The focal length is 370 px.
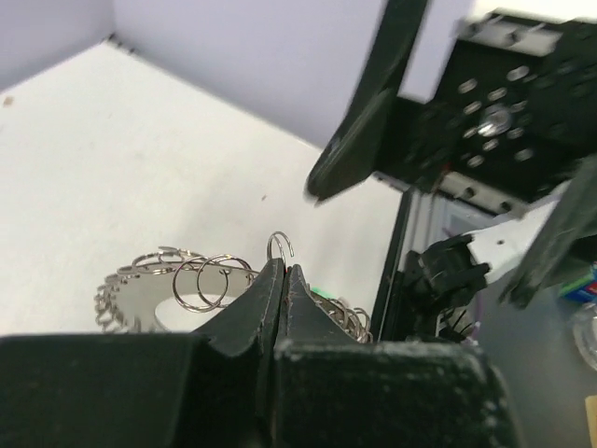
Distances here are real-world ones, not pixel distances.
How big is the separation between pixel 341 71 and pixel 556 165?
586 mm

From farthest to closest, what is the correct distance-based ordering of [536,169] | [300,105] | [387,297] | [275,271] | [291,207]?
1. [300,105]
2. [291,207]
3. [387,297]
4. [536,169]
5. [275,271]

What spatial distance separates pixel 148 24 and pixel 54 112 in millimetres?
290

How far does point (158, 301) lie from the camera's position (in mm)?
443

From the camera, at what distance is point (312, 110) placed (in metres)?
0.763

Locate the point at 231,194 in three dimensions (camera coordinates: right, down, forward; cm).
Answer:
(-10.9, -5.7, 62.1)

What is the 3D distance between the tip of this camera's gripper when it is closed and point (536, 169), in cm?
12.9

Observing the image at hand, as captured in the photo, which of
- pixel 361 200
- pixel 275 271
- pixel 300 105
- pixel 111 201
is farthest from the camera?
pixel 300 105

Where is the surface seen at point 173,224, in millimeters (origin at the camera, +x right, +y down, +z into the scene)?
(-186, -6, 552)

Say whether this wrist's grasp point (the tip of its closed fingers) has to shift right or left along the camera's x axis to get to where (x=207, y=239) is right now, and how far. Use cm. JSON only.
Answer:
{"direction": "left", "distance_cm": 13.0}

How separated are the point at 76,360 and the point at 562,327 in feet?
2.782

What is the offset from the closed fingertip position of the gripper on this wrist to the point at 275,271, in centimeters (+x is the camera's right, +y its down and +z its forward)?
(-0.2, -0.2, -2.1)

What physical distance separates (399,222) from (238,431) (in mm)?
688

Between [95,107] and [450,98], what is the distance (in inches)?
25.52

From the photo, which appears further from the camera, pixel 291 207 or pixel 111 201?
pixel 291 207

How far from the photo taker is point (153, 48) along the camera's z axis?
0.788 metres

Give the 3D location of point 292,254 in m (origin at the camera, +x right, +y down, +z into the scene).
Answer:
(-0.006, 0.041, 0.581)

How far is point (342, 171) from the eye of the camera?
0.592ft

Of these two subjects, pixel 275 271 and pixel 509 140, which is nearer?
pixel 275 271

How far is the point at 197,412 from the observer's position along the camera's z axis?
0.128 feet

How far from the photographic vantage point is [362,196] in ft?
2.366

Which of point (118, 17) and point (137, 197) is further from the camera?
point (118, 17)

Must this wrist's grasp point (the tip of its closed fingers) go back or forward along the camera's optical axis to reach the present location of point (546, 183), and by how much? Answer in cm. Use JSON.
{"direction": "forward", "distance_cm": 2.2}

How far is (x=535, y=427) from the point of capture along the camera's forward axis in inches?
21.30

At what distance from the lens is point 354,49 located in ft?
2.143

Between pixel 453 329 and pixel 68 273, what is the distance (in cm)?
57.3

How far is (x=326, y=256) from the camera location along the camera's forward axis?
60.7 cm
